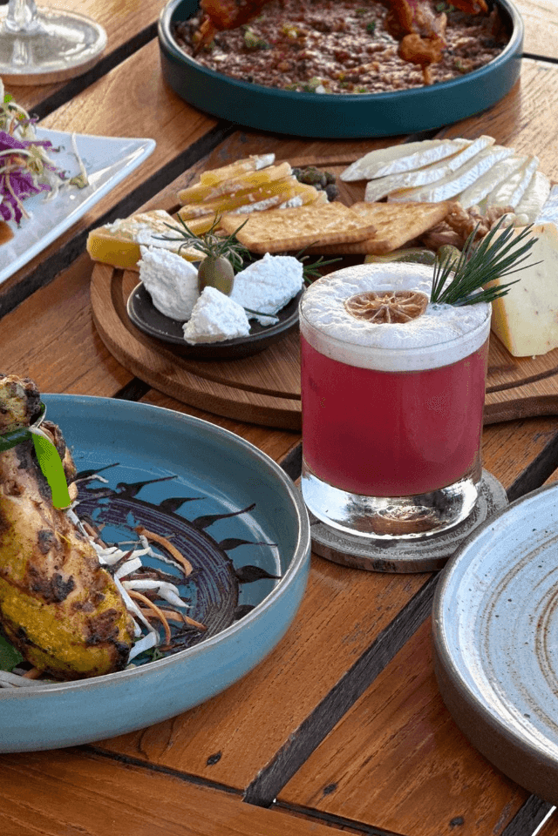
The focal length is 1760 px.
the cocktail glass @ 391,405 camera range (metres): 0.770
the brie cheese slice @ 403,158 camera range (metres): 1.059
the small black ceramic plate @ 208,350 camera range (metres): 0.894
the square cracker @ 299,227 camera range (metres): 0.976
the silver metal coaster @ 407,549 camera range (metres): 0.793
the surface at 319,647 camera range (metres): 0.756
